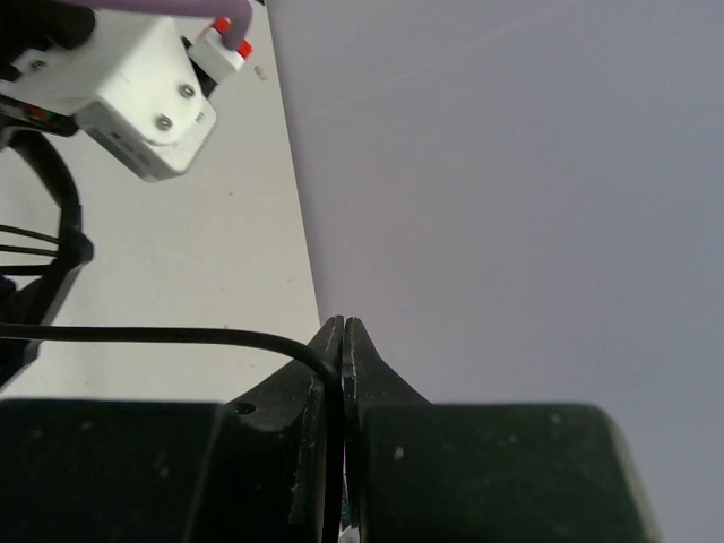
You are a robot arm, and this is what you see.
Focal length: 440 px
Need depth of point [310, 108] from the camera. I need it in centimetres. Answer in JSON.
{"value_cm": 82.0}
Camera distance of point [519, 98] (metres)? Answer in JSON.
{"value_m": 0.635}
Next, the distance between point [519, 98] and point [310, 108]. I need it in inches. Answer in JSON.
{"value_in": 14.8}
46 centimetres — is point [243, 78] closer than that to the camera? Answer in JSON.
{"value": false}
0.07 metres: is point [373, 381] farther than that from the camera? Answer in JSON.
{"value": true}
